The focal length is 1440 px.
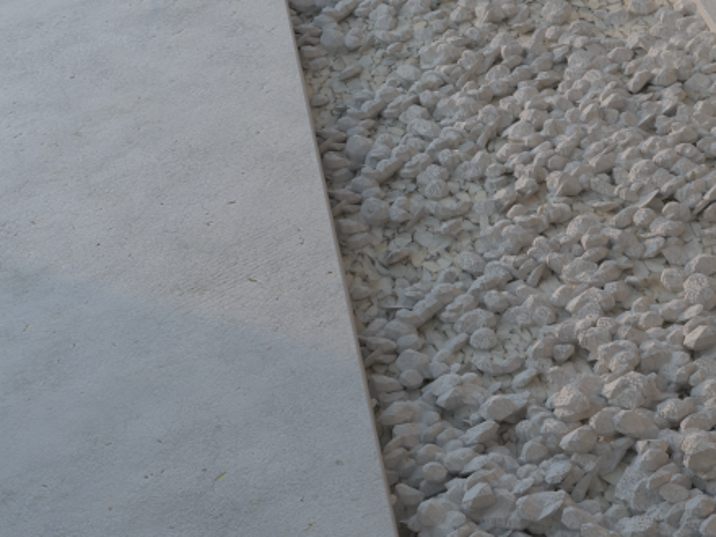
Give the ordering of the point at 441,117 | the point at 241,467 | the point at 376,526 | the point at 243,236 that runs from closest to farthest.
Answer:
1. the point at 376,526
2. the point at 241,467
3. the point at 243,236
4. the point at 441,117

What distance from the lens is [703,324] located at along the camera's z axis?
237 cm

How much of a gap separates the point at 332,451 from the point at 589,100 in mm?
1025

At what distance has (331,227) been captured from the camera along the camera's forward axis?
2.64 meters

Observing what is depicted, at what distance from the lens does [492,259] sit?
262 centimetres

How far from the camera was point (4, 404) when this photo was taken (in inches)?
96.6

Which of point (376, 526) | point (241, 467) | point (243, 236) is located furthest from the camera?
point (243, 236)

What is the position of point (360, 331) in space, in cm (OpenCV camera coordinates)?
(0, 11, 258)

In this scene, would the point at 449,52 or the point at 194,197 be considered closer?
the point at 194,197

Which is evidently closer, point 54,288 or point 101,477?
point 101,477

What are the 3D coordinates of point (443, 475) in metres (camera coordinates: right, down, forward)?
(0.13, 0.32, 2.22)

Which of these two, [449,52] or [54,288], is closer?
[54,288]

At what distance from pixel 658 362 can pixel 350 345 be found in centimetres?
49

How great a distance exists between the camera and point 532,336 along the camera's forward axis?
248 cm

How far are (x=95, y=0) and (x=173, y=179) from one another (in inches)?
33.6

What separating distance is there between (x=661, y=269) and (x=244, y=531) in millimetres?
890

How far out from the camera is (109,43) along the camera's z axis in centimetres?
333

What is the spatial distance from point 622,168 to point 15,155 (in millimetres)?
1268

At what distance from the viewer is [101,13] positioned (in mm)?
3443

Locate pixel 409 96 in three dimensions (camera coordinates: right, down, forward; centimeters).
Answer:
(11, -36, 303)

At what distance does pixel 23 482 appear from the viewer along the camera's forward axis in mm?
2302

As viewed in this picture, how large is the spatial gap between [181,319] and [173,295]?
73 millimetres

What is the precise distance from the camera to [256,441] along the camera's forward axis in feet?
7.44
